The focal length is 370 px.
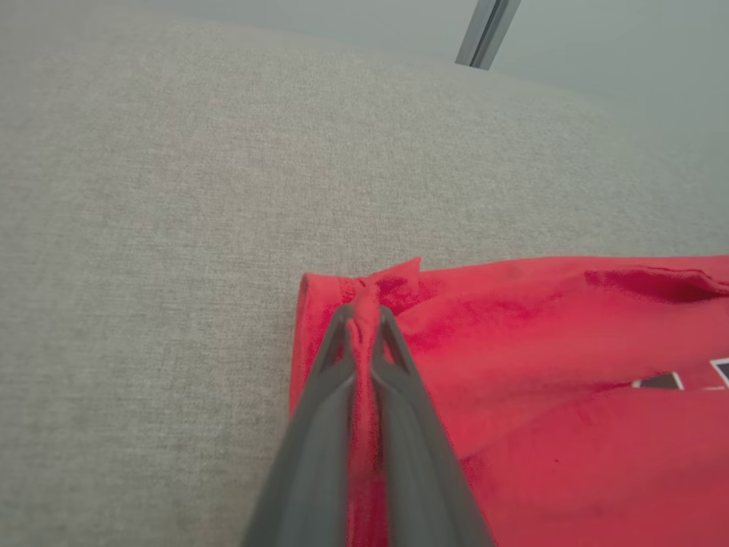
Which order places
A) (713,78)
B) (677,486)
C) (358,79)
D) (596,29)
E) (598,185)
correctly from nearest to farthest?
(677,486)
(598,185)
(358,79)
(596,29)
(713,78)

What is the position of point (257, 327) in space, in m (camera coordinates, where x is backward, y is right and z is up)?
(-0.134, -0.038, -0.019)

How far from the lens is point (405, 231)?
177 mm

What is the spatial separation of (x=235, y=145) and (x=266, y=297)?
0.306ft

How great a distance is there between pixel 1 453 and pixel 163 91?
7.49 inches

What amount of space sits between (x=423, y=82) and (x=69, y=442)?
0.979ft

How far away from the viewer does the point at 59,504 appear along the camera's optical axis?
9.6 cm

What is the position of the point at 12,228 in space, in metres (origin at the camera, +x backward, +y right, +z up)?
(-0.140, -0.134, 0.017)

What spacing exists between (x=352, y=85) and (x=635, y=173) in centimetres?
21.1

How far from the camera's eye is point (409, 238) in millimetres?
175

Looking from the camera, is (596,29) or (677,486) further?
(596,29)

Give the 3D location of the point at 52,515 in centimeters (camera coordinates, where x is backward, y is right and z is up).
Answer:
(-9.4, -8.3, -6.4)

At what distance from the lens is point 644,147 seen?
11.78 inches

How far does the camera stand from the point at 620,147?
28.8cm

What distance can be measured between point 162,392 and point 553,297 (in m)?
0.147

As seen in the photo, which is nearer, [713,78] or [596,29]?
[596,29]

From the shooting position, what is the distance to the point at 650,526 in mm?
112

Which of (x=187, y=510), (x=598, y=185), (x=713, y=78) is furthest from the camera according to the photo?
(x=713, y=78)

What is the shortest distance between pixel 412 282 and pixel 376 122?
135mm

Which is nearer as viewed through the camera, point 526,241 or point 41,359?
point 41,359

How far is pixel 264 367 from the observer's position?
0.126 metres

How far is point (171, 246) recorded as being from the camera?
0.484 feet

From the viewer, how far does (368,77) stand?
27.6cm
